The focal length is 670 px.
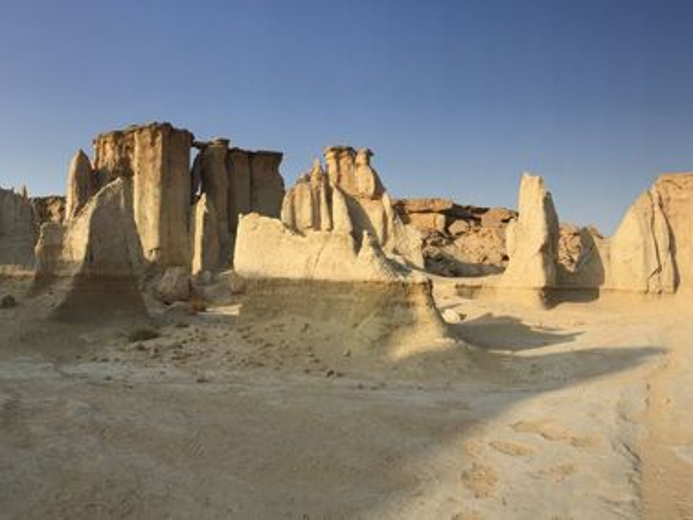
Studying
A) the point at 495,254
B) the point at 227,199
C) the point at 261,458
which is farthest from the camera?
the point at 495,254

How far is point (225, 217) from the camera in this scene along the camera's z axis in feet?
114

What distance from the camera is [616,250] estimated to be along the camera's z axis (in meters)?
23.3

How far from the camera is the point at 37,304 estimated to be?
42.9ft

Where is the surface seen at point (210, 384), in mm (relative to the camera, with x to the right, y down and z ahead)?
(-1816, 1664, 8812)

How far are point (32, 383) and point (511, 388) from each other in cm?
630

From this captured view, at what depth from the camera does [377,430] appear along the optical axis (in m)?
6.78

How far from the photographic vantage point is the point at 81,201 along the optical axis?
1160 inches

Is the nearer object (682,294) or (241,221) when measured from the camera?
(241,221)

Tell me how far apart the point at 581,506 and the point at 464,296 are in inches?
756

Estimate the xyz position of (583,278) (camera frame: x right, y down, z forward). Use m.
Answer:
(7.60, 0.60, 23.43)

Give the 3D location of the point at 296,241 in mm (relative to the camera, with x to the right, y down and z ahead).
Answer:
(-950, -343, 12578)

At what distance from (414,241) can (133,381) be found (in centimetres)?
1999

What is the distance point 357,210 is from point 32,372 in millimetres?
20033

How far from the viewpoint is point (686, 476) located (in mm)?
5869

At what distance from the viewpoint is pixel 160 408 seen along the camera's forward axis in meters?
7.05

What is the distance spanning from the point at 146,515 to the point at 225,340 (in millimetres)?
7253

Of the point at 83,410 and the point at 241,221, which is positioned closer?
the point at 83,410

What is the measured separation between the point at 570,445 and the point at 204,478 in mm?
3401

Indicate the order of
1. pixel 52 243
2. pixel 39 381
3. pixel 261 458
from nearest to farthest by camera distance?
pixel 261 458 → pixel 39 381 → pixel 52 243

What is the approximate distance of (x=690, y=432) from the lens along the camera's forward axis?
281 inches

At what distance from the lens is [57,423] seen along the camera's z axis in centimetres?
609

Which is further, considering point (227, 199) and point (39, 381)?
point (227, 199)
